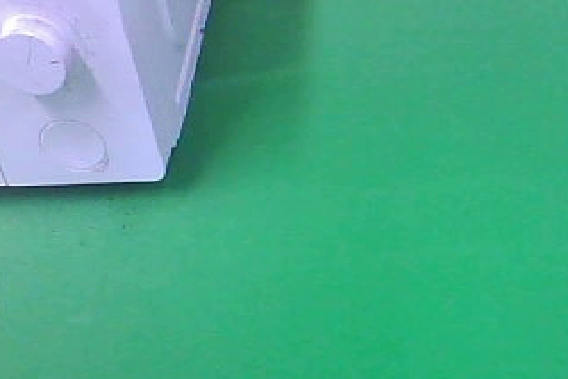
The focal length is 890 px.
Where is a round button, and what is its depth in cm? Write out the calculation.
Pixel: (72, 143)
Endpoints: (40, 145), (104, 145)
Apparent span = 104 − 40 = 64 px
Physical span ≈ 3.5 cm
Depth = focal length × physical span / apparent span = 890 × 3.5 / 64 = 48.7 cm
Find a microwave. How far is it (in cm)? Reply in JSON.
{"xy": [6, 33], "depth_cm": 43.1}
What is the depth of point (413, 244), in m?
0.503
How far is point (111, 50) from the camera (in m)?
0.454
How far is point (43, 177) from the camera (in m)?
0.514
